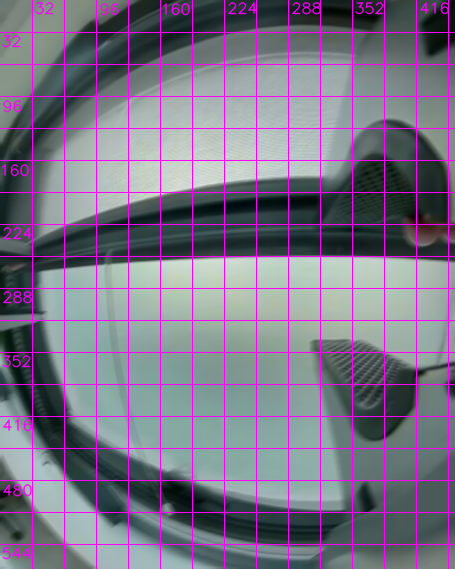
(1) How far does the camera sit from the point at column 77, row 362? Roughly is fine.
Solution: 30 centimetres
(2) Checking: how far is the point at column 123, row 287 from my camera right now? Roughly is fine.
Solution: 22 centimetres
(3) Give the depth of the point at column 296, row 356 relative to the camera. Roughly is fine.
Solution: 17 centimetres
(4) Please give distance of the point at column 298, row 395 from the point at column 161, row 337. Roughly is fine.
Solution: 18 centimetres
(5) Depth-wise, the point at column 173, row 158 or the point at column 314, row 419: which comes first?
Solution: The point at column 314, row 419
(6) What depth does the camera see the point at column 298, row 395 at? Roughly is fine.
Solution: 17 centimetres
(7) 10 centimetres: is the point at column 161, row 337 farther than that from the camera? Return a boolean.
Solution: True
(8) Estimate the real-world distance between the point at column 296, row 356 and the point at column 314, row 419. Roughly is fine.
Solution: 9 centimetres
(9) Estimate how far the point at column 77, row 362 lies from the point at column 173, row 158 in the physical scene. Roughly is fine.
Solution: 43 centimetres
